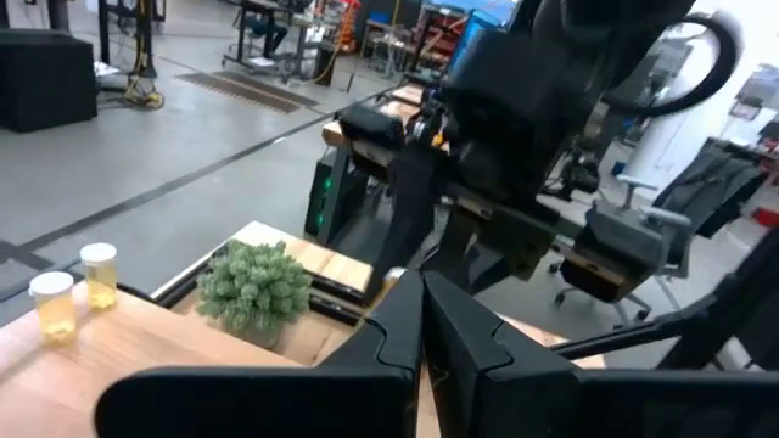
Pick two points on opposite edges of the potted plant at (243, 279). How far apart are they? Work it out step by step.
Physical size ≈ 13.0 cm
Opposite edges: (217, 255), (289, 322)
Size in the image = √((289 - 217)² + (322 - 255)²) = 98 px
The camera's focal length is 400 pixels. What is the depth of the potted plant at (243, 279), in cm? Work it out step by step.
Distance = focal length × physical size / size in the image = 400 × 13.0 / 98 = 53.1 cm
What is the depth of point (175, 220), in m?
2.139
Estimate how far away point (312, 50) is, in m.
5.347
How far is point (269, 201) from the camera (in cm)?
258.2
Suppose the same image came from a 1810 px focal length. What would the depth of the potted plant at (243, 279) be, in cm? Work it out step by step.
Distance = focal length × physical size / size in the image = 1810 × 13.0 / 98 = 240.1 cm
